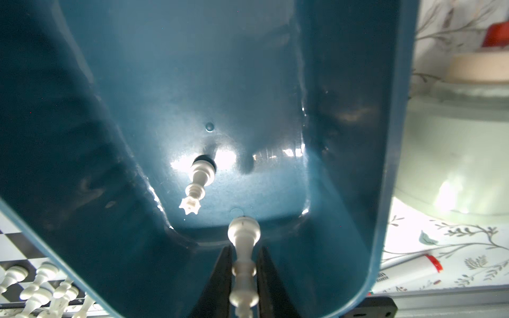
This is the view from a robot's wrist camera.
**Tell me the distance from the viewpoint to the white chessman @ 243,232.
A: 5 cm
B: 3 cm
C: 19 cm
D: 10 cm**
D

